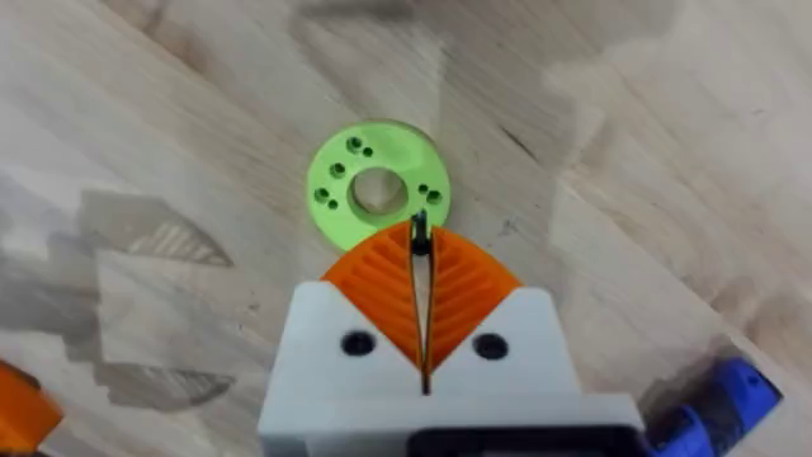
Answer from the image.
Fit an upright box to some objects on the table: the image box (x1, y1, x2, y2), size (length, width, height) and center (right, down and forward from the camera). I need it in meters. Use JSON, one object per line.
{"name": "green round disc", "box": [306, 121, 452, 250], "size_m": [0.085, 0.071, 0.019], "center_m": [-0.019, -0.030, 0.286]}

